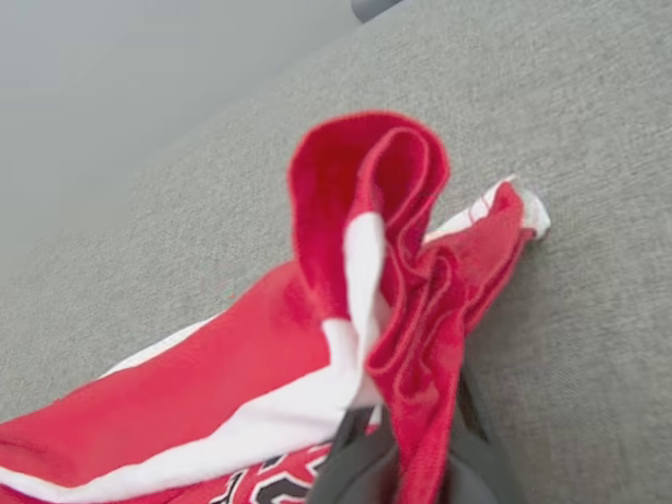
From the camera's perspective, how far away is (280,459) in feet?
0.49

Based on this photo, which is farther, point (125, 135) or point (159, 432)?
point (125, 135)

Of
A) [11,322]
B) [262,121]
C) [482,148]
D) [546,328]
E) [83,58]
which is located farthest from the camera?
[83,58]

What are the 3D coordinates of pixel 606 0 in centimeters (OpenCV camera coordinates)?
(8.9, -8.3, 17.6)

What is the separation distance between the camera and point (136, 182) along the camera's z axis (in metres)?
0.36

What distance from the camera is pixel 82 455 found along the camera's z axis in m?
0.20

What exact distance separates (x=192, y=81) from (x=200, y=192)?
37.4cm

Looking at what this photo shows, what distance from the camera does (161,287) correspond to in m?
0.27

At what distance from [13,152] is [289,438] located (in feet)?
2.26

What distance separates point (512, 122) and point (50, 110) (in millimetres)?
618

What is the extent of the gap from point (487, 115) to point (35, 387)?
10.79 inches

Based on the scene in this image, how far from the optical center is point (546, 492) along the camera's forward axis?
0.11 metres

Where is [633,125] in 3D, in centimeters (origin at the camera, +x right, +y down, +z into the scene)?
(8.2, -3.5, 14.4)

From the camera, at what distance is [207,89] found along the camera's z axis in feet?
2.07

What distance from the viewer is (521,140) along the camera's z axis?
16.7 cm

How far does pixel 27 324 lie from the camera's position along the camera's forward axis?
0.36 metres

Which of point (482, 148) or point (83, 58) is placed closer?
point (482, 148)

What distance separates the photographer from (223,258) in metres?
0.24

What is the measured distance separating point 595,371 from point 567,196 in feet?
0.17

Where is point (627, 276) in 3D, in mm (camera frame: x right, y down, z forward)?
(71, 6, 124)

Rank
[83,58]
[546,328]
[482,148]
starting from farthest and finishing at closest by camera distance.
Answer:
[83,58]
[482,148]
[546,328]

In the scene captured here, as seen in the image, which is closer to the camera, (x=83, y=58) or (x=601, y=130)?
(x=601, y=130)

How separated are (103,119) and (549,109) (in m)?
0.61
